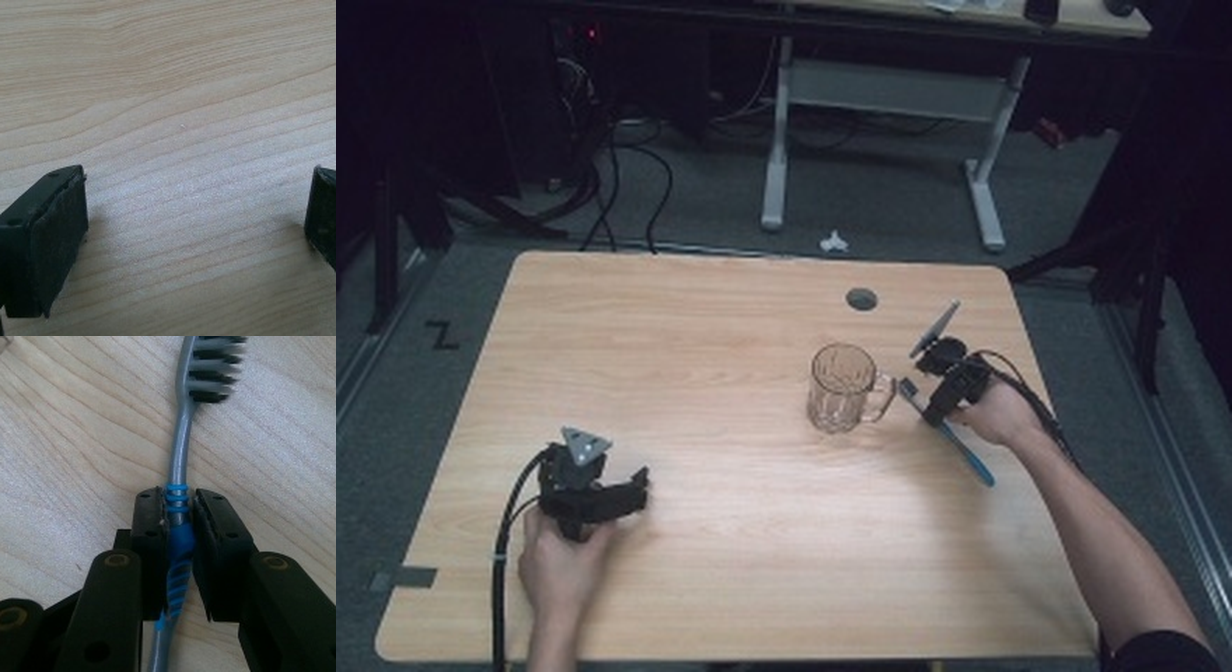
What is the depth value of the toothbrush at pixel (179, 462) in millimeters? approximately 101 mm
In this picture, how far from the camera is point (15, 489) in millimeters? approximately 105 mm
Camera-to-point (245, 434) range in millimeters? approximately 107 mm
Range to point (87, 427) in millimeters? approximately 103 mm
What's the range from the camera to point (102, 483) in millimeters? approximately 107 mm
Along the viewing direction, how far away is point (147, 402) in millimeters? approximately 103 mm
